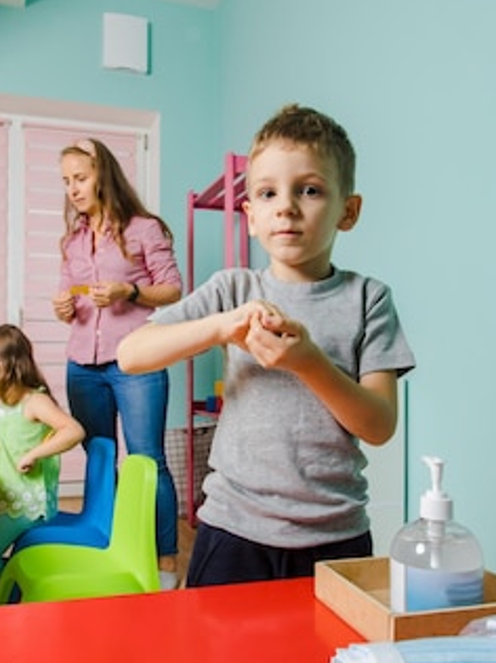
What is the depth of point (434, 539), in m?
0.495
